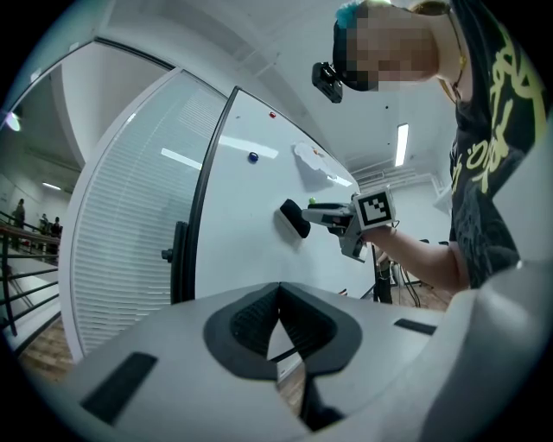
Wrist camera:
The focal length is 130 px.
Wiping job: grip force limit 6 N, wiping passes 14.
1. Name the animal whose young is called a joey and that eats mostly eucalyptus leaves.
The koala
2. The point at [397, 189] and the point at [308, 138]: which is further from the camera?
the point at [397, 189]
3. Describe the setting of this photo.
It is a bright indoor space with white walls, ceiling lights and a large whiteboard.
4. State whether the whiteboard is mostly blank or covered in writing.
The whiteboard is mostly blank.
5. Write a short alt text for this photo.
A person in a dark printed T-shirt uses a hand-held gripper to hold a dark eraser against a whiteboard.
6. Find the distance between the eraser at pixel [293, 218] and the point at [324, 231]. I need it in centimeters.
19.8 centimeters
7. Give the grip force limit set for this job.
6 N
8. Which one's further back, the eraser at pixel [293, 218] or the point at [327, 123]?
the point at [327, 123]
